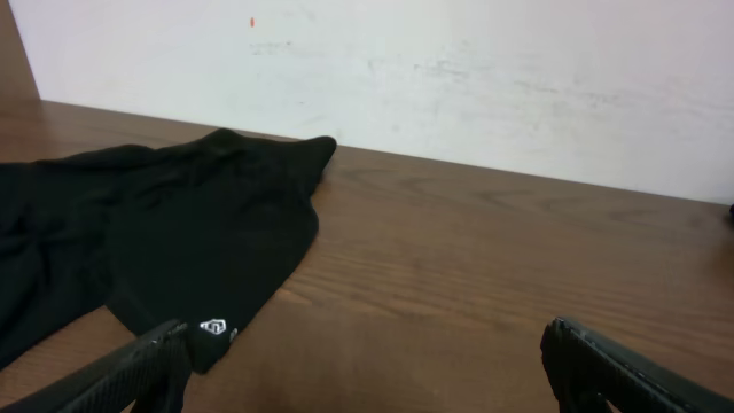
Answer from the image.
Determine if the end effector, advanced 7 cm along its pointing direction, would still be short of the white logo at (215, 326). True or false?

True

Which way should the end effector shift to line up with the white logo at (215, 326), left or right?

left

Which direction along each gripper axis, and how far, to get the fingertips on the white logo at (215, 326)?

11.4 cm to the left, 12.8 cm down and 13.7 cm forward

